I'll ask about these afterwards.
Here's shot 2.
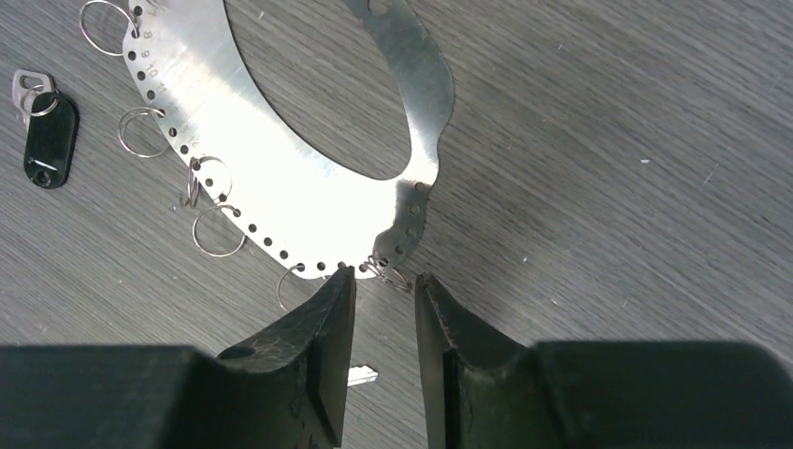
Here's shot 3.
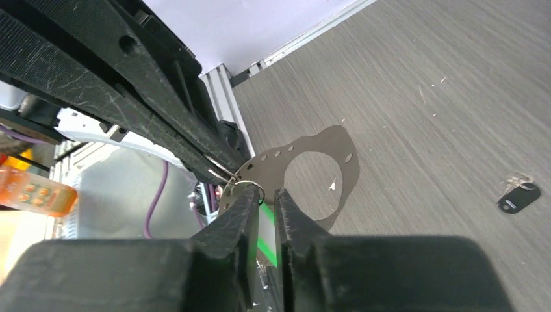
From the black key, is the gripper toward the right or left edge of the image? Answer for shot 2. right
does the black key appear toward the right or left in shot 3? right
